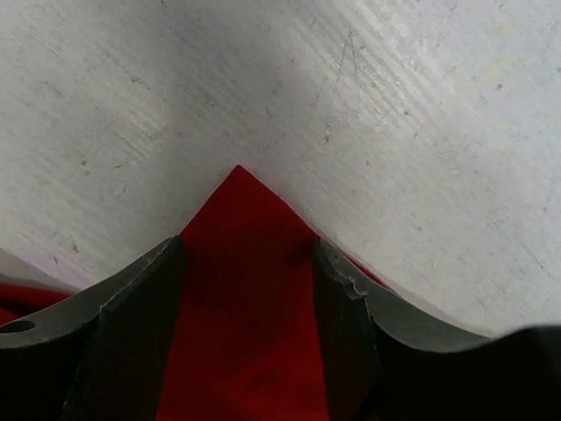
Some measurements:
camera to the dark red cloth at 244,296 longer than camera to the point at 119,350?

Yes

